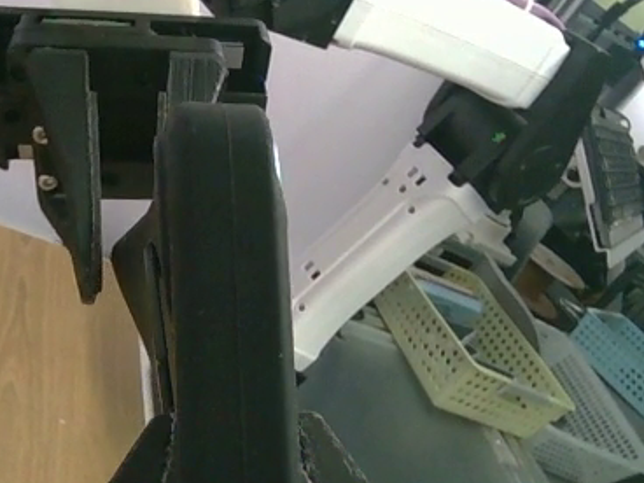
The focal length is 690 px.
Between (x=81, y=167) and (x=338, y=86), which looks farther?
(x=338, y=86)

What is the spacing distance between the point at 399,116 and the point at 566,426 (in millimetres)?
661

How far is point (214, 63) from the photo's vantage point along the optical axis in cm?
22.4

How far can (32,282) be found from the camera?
0.658 m

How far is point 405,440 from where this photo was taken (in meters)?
0.834

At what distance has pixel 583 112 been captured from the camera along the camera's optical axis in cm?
46.9

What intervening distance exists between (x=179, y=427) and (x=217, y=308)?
0.012 meters

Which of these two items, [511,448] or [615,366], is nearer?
[511,448]

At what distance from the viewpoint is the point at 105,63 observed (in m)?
0.220

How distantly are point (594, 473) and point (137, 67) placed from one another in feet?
3.549

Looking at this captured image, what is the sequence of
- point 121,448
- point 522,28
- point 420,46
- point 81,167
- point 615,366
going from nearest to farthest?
point 81,167
point 420,46
point 522,28
point 121,448
point 615,366

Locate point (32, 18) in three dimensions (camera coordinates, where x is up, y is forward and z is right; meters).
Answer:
(0.077, 0.224, -0.100)

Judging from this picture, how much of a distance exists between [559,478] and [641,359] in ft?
1.589

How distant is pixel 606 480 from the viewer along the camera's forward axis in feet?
3.708

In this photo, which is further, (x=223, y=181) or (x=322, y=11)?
(x=322, y=11)

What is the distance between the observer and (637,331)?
150.0cm

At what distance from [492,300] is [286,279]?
3.615 ft

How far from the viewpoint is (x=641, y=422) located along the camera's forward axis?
4.587 feet

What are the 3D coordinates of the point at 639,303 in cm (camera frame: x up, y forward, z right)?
(-26.1, 312.6, 134.5)

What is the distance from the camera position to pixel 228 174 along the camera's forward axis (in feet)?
0.232

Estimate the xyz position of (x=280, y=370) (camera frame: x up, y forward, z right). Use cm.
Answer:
(-1.3, 6.8, -0.4)

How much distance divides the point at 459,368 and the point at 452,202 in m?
0.443

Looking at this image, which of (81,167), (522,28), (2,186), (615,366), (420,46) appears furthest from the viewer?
(615,366)
